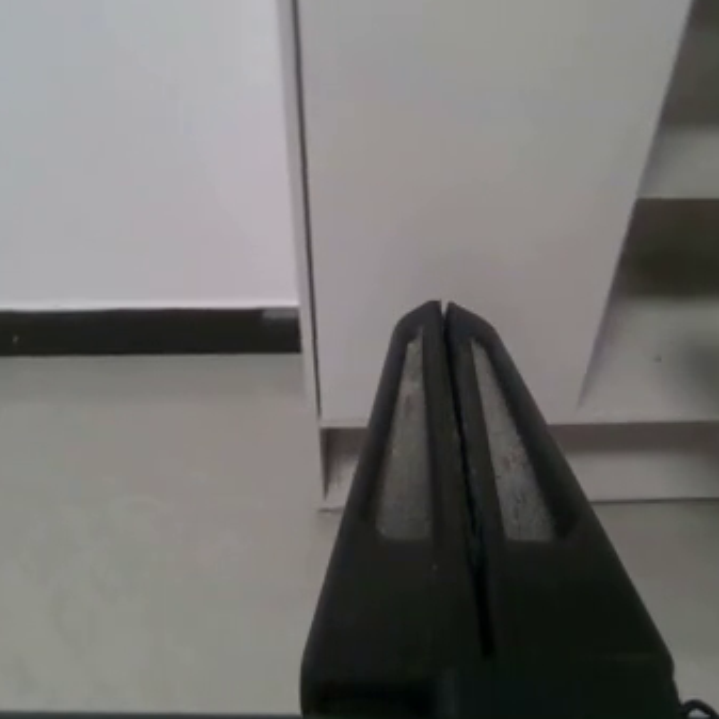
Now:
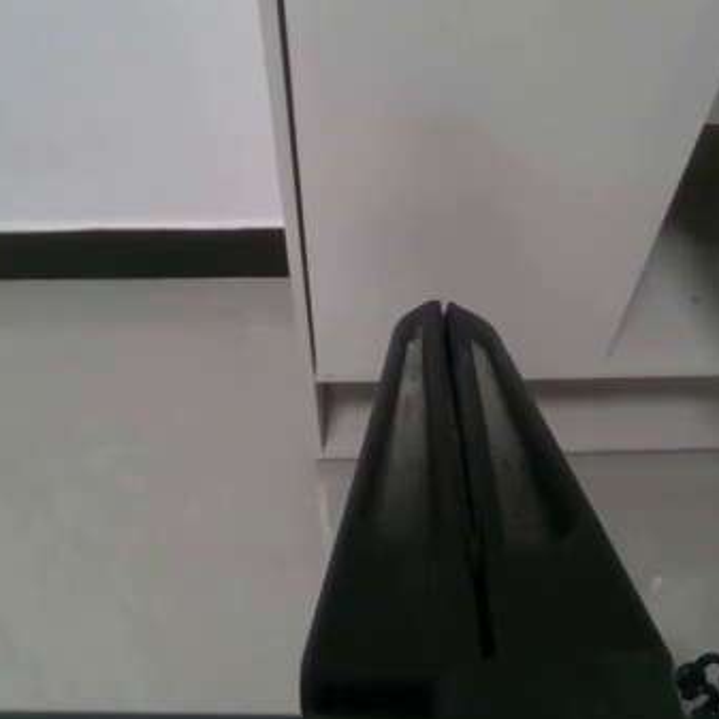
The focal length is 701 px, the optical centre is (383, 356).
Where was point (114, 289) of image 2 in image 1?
[134, 363]
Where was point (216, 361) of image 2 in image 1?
[226, 425]
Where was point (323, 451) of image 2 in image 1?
[325, 499]
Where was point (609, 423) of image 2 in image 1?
[587, 476]
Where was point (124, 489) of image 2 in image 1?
[139, 539]
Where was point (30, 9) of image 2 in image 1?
[83, 120]
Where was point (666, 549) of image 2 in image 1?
[646, 590]
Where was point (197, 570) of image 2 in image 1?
[206, 611]
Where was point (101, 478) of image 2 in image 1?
[118, 529]
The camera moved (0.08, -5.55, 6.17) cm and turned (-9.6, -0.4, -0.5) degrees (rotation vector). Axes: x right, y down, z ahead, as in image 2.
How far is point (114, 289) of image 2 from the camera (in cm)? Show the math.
In image 1: (134, 363)
Lens distortion: small
Corrected for the turn = (134, 363) rotated by (9.6, 0.4, 0.5) degrees = (137, 243)
Parallax in y = 243 - 289 = -46 px
Pixels from centre = 243 - 356 = -113 px
Depth = (focal length * move down - pixels from centre * move ahead) / parallax = (701 * (-5.55) - (-113) * 6.17) / (-46) = (-3890.55 - (-697.21)) / (-46) = -3193.34 / (-46) = 69.4 cm
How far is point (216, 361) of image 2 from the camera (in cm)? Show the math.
In image 1: (226, 425)
Lens distortion: small
Corrected for the turn = (226, 425) rotated by (9.6, 0.4, 0.5) degrees = (231, 306)
Parallax in y = 306 - 361 = -55 px
Pixels from centre = 306 - 356 = -50 px
Depth = (focal length * move down - pixels from centre * move ahead) / parallax = (701 * (-5.55) - (-50) * 6.17) / (-55) = (-3890.55 - (-308.5)) / (-55) = -3582.05 / (-55) = 65.1 cm
